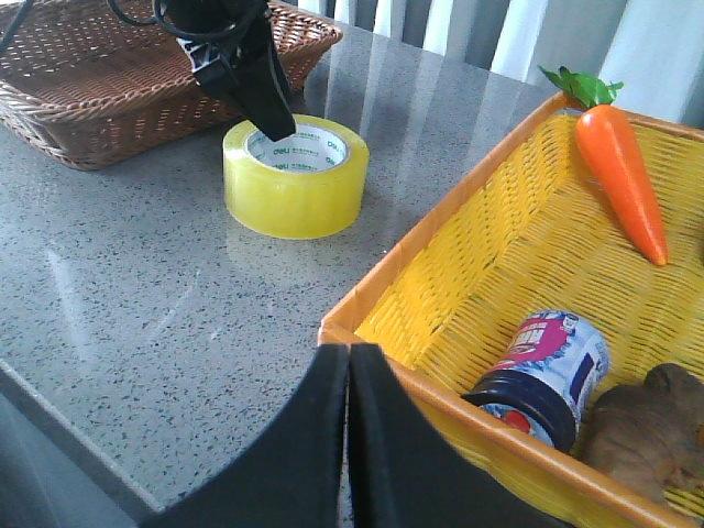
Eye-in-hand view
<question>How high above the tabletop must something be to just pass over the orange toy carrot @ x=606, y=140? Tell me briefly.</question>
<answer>It reaches 8.9 centimetres.</answer>
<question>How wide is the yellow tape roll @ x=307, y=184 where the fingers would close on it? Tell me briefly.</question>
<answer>roughly 10.5 centimetres</answer>
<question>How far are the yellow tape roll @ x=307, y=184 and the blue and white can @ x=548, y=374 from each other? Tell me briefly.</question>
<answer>20.9 centimetres</answer>
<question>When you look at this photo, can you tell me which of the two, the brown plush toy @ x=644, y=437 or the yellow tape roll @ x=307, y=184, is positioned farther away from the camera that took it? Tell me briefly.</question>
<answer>Looks like the yellow tape roll.</answer>
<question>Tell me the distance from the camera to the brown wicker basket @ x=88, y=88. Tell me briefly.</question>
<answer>Close to 54.7 centimetres.</answer>
